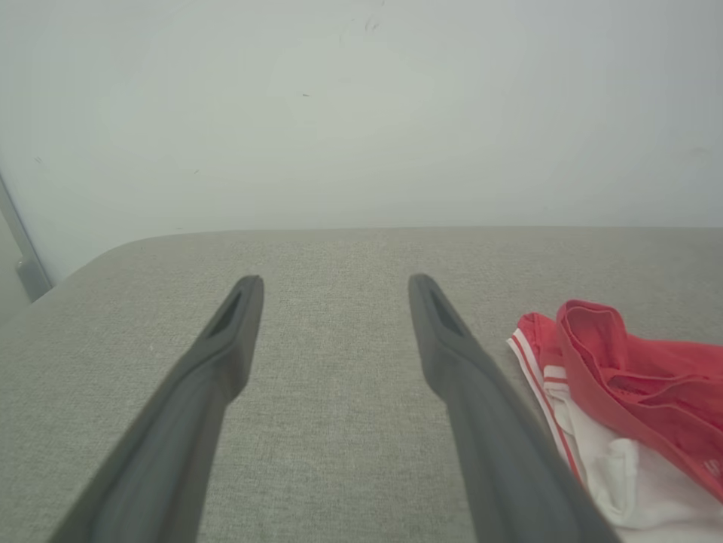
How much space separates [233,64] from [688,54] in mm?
692

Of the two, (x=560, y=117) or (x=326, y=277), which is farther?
(x=560, y=117)

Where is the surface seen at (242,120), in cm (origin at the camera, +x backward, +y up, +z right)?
(-60.5, 25.3, -19.7)

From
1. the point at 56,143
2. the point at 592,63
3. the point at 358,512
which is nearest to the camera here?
the point at 358,512

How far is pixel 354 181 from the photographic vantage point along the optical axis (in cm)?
64.8

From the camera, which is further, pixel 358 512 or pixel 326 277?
pixel 326 277

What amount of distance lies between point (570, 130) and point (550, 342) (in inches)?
18.85

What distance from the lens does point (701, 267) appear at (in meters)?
0.38

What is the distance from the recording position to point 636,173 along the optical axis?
0.62 metres

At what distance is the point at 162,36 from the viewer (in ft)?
1.79

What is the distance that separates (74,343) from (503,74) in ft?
2.10

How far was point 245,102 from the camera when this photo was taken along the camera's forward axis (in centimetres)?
59.1

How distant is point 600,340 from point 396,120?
47.2cm

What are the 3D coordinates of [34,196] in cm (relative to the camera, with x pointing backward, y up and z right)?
(-69.8, 14.9, -64.9)

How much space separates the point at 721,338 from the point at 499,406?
0.34 metres

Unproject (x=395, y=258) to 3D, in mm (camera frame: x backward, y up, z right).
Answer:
(-419, 16, 39)

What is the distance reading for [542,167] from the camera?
624mm

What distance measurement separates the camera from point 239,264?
1.383ft

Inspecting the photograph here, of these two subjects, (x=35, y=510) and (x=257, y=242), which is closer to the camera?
(x=35, y=510)

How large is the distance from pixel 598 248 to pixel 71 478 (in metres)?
0.51

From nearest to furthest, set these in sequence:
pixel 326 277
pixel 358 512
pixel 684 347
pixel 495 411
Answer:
pixel 495 411 < pixel 358 512 < pixel 684 347 < pixel 326 277

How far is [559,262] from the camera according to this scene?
1.309 feet

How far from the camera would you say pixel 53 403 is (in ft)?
0.86
